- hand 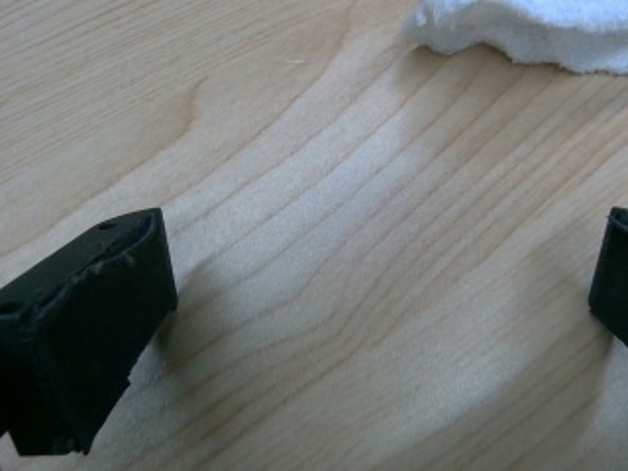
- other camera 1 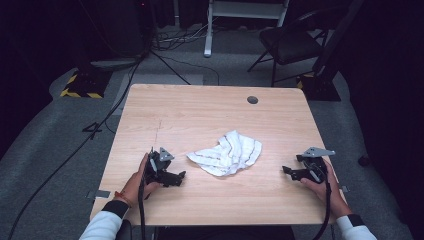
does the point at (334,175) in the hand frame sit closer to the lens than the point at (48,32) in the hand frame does yes
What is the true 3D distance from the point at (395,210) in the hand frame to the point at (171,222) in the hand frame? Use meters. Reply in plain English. The 3D distance between the point at (395,210) in the hand frame and the point at (171,222) in the hand frame comes to 0.054 metres.
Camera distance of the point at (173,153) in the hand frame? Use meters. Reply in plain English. The point at (173,153) in the hand frame sits 0.113 metres from the camera.
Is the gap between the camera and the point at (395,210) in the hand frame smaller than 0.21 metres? yes
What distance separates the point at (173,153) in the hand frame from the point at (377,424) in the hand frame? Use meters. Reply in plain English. As the crow flies, the point at (173,153) in the hand frame to the point at (377,424) in the hand frame is 0.082 metres.
